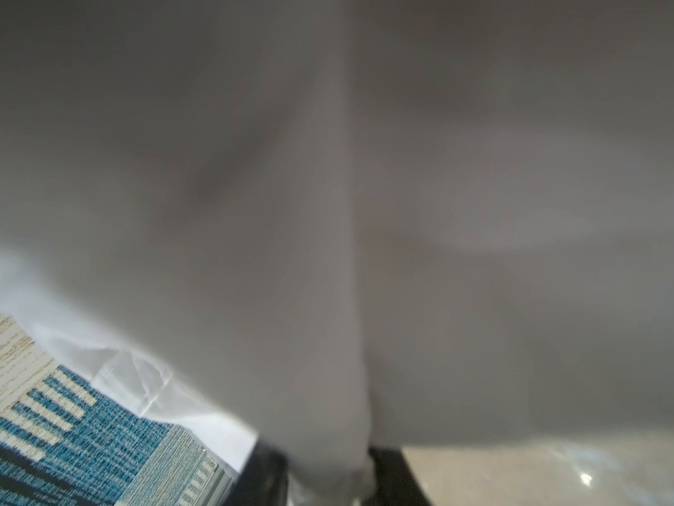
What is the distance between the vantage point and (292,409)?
0.13 meters

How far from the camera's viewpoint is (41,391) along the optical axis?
27.9cm

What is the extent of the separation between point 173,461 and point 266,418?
450 millimetres

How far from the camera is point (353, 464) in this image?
0.10 metres

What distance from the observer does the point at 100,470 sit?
13.89 inches

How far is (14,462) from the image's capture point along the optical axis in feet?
0.90

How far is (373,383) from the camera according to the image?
94 millimetres

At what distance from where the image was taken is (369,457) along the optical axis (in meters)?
0.07

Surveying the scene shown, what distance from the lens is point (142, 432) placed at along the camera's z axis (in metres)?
0.39

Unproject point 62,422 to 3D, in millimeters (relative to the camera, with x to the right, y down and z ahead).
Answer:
(-294, 170, 302)

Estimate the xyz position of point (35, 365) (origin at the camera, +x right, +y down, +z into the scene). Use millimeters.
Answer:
(-291, 101, 270)

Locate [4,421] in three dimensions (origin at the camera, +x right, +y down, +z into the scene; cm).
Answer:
(-30.9, 14.6, 26.0)

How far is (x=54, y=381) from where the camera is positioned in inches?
11.28
